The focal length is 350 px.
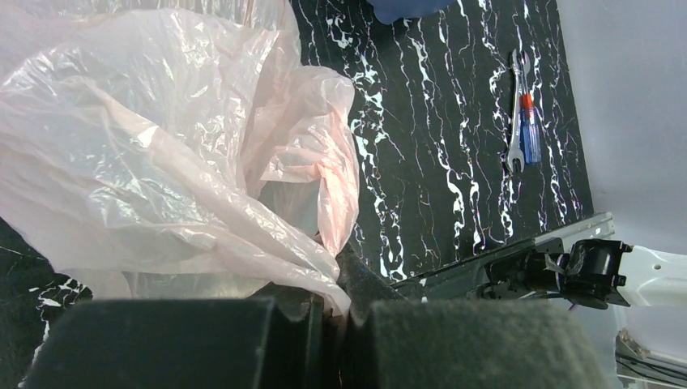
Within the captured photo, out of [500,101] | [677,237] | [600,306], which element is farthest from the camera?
[677,237]

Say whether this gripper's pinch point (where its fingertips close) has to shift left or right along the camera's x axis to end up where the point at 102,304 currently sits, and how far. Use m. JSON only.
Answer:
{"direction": "left", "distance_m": 0.020}

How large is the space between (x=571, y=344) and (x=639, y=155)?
32.80 inches

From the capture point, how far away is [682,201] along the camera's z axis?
61.3 cm

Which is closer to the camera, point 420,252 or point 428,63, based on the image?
point 420,252

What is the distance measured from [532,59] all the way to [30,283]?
30.83 inches

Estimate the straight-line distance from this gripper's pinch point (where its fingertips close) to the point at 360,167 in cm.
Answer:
30.3

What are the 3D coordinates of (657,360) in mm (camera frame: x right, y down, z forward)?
(624, 316, 675)

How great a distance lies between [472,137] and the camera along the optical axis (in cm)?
54.7

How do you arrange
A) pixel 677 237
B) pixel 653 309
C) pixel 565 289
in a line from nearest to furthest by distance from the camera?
pixel 565 289, pixel 677 237, pixel 653 309

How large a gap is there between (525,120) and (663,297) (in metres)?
0.328

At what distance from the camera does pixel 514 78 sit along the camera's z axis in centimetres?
61.0

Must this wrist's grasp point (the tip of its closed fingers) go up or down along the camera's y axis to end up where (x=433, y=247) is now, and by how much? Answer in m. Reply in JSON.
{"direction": "down", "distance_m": 0.052}

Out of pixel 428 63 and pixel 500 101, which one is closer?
pixel 428 63

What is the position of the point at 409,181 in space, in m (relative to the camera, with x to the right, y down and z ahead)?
(0.099, -0.022, 0.480)

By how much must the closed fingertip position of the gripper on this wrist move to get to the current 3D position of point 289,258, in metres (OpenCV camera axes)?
(-0.013, 0.002, -0.036)

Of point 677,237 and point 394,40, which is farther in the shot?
point 677,237

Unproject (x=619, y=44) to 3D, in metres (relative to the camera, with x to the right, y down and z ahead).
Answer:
(0.529, -0.287, 0.648)

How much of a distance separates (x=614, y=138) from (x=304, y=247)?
803 mm

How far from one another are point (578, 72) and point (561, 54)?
0.055 m

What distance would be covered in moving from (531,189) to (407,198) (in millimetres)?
278

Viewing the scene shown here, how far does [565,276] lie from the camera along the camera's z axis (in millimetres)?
494

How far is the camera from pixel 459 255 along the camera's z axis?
0.514 metres

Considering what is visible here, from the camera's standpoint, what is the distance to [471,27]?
56.9cm

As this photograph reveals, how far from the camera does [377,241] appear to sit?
446 millimetres

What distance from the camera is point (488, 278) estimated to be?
1.773 feet

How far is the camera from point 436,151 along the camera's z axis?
50.8 centimetres
